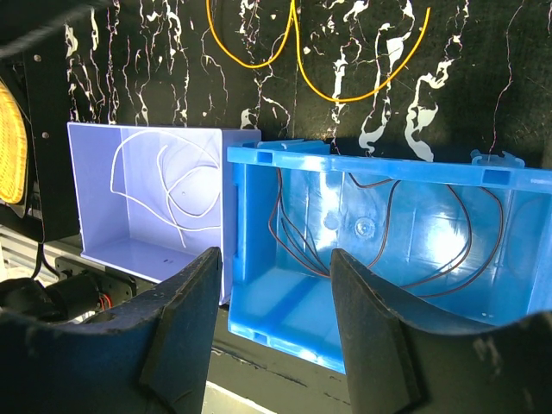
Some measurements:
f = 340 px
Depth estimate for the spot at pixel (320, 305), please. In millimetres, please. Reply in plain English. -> In camera coordinates, the spot at pixel (320, 305) has a depth of 301 millimetres.
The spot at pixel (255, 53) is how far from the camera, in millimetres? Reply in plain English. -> Measured from the camera, the spot at pixel (255, 53) is 338 millimetres away.
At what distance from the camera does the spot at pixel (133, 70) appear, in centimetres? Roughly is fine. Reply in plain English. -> Seen from the camera, the spot at pixel (133, 70) lies at a depth of 42 centimetres.
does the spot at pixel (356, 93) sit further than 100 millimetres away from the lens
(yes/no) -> Yes.
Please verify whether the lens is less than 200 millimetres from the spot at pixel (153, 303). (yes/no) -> Yes.
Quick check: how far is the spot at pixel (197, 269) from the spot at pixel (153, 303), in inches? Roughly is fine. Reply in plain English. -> Going straight from the spot at pixel (197, 269) to the spot at pixel (153, 303) covers 1 inch.
